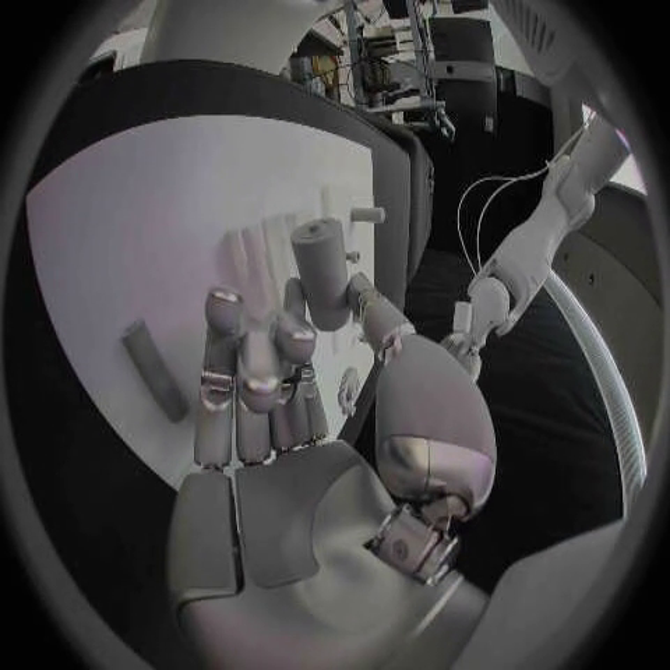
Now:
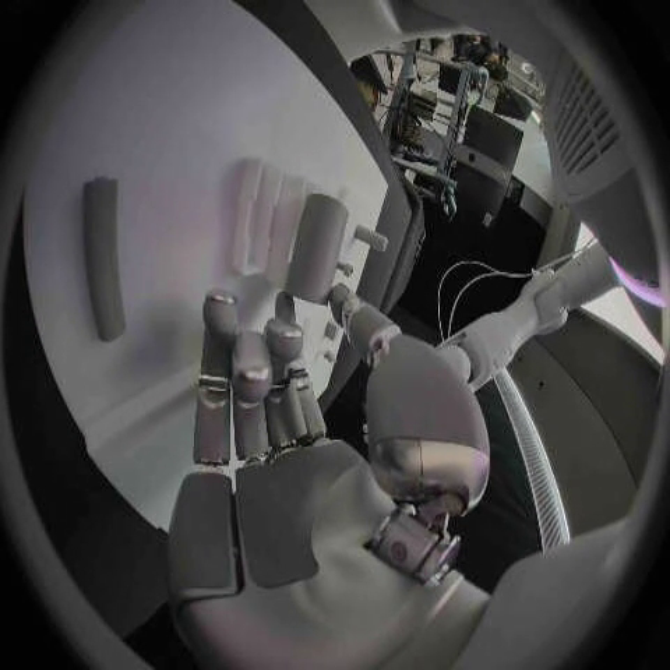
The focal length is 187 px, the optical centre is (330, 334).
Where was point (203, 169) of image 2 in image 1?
[197, 266]
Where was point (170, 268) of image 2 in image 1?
[204, 347]
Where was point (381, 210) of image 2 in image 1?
[373, 179]
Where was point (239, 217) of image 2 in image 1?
[240, 278]
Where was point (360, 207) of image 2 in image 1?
[351, 192]
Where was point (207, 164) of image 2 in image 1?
[198, 259]
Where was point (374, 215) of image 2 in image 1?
[368, 190]
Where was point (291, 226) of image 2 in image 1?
[285, 258]
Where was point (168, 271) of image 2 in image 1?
[202, 350]
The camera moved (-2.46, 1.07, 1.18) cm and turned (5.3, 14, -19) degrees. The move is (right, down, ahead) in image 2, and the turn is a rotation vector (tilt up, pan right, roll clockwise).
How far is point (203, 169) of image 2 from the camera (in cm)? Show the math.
Match in image 1: (197, 266)
Lens distortion: too large to triangulate
Depth ≈ 6.3 cm
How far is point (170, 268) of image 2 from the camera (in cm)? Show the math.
Match in image 1: (204, 347)
Lens distortion: too large to triangulate
Depth ≈ 7.1 cm
